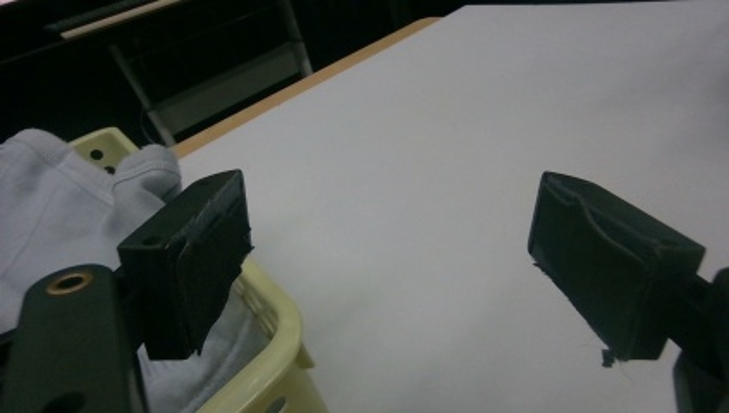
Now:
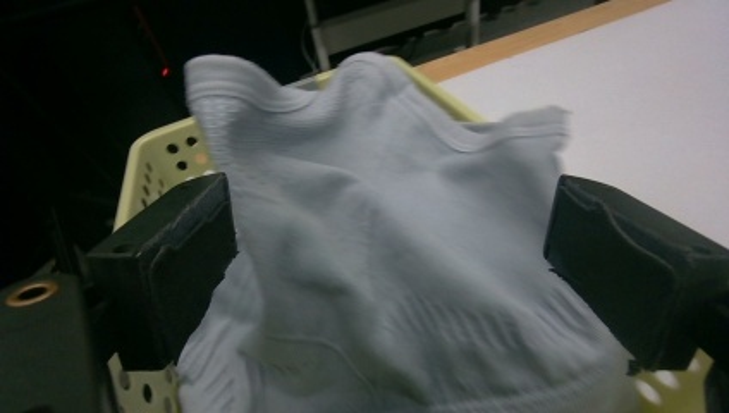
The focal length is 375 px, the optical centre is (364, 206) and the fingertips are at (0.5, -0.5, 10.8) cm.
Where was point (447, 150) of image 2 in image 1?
[106, 208]
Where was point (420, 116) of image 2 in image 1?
[76, 181]
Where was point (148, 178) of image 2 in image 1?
out of view
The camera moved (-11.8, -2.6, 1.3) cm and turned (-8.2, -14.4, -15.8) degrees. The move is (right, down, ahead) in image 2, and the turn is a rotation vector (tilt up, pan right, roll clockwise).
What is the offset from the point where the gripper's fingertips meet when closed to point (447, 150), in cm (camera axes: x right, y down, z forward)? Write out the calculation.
Same point in image 1: (106, 208)
Lens distortion: small
Without the rotation = (106, 208) rotated by (8.2, 14.4, 15.8) degrees = (237, 106)
Disparity in x = 237 - 447 = -210 px
Pixels from centre = 237 - 364 = -127 px
Depth = (focal length * move right - pixels from centre * move ahead) / disparity = (375 * (-11.8) - (-127) * 1.3) / (-210) = (-4425 - (-165.1)) / (-210) = -4259.9 / (-210) = 20.3 cm
Right of the camera = (x - centre x) * depth / focal length = (447 - 364) * 20.3 / 375 = 4.5 cm
Down from the camera = (y - centre y) * depth / focal length = (150 - 206) * 20.3 / 375 = -3.0 cm
Offset = (right, down, depth) - fingertips = (4.5, -3.0, 20.3) - (0.5, -0.5, 10.8) = (4.0, -2.5, 9.5) cm
Would the fingertips close on that exact spot? no
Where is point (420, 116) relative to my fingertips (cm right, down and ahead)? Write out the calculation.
Same point in image 1: (76, 181)
Lens distortion: small
Without the rotation = (76, 181) rotated by (8.2, 14.4, 15.8) degrees = (219, 76)
Disparity in x = 219 - 420 = -201 px
Pixels from centre = 219 - 364 = -145 px
Depth = (focal length * move right - pixels from centre * move ahead) / disparity = (375 * (-11.8) - (-145) * 1.3) / (-201) = (-4425 - (-188.5)) / (-201) = -4236.5 / (-201) = 21.1 cm
Right of the camera = (x - centre x) * depth / focal length = (420 - 364) * 21.1 / 375 = 3.2 cm
Down from the camera = (y - centre y) * depth / focal length = (116 - 206) * 21.1 / 375 = -5.1 cm
Offset = (right, down, depth) - fingertips = (3.2, -5.1, 21.1) - (0.5, -0.5, 10.8) = (2.7, -4.6, 10.3) cm
Would the fingertips close on that exact spot? no
